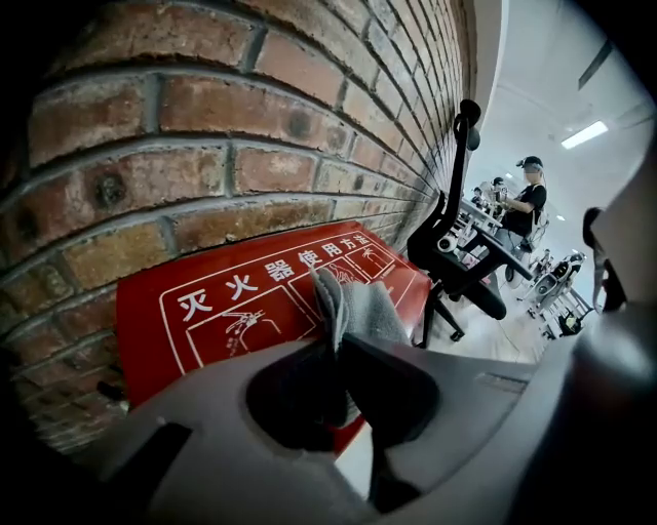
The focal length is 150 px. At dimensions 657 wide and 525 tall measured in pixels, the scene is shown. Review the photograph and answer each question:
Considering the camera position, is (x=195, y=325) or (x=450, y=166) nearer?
(x=195, y=325)

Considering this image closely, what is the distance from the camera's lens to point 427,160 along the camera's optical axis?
54.4 cm

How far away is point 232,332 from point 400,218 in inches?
31.81

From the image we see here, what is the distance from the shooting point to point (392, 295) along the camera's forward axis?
17.2 centimetres

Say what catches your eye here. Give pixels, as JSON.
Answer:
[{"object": "cloth", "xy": [355, 308]}]

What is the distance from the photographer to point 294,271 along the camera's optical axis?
0.494ft

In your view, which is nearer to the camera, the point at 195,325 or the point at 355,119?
the point at 195,325

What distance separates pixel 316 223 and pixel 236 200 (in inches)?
5.85

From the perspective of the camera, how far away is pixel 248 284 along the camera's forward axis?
0.397 ft

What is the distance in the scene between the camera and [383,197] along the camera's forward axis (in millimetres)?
423

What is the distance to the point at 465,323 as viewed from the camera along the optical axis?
964 millimetres

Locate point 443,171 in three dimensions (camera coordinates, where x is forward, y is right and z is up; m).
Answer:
(0.986, 0.907, 0.710)

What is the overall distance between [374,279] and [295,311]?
0.344 feet

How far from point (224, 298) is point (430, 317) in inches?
37.22

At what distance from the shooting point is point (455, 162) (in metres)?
0.453

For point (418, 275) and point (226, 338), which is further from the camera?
point (418, 275)

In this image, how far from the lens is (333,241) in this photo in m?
0.216

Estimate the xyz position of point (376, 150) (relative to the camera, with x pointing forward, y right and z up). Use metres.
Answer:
(0.266, 0.090, 0.220)
